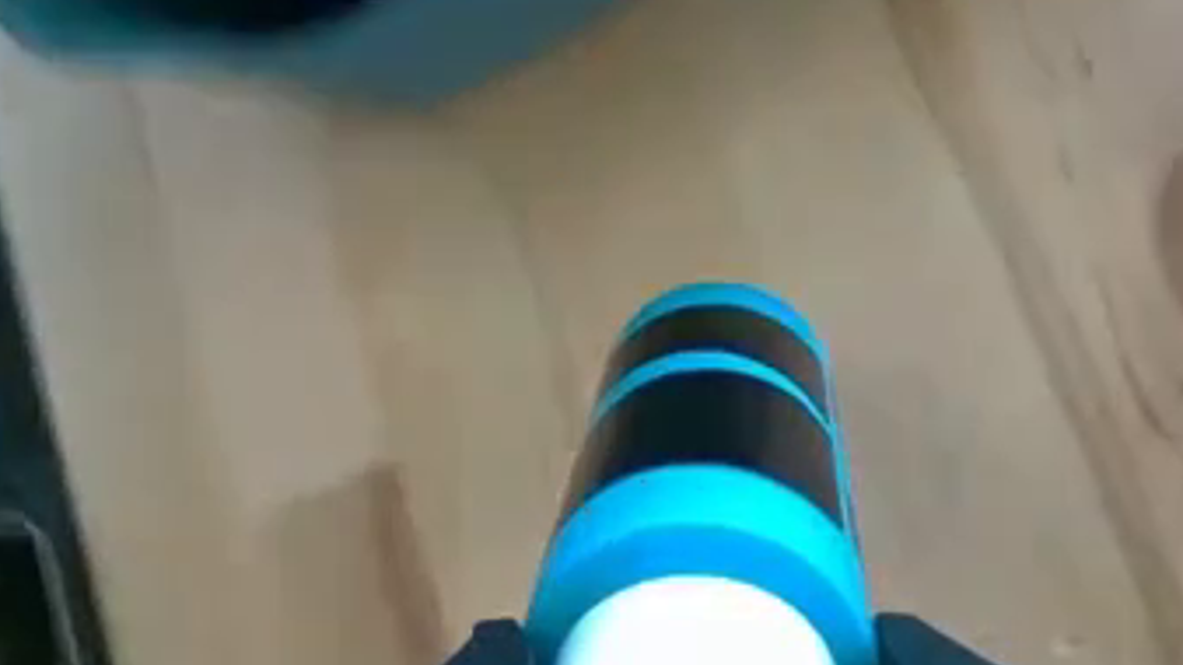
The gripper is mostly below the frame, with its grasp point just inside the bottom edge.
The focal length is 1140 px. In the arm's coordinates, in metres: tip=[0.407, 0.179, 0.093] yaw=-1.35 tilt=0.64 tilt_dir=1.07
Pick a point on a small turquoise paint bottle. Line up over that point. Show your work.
Small turquoise paint bottle: pixel (698, 551)
Spot straight below the gripper: (715, 659)
Offset right in the image ≈ 0.005 m
Offset up in the image ≈ 0.011 m
Image right, in the arm's axes = (cos(yaw), sin(yaw)) = (cos(-1.35), sin(-1.35)) = (0.219, -0.976)
Image up, in the arm's axes = (-sin(yaw), cos(yaw)) = (0.976, 0.219)
Move = offset right × image right + offset up × image up = 0.005 × (0.219, -0.976) + 0.011 × (0.976, 0.219) = (0.012, -0.002) m
Goal = tip + move = (0.407, 0.179) + (0.012, -0.002) = (0.419, 0.177) m
Distance to move = √(0.012² + (-0.002)²) = 0.012 m
Lined up to begin with (within 0.02 m)? 0.012 < 0.02, so yes
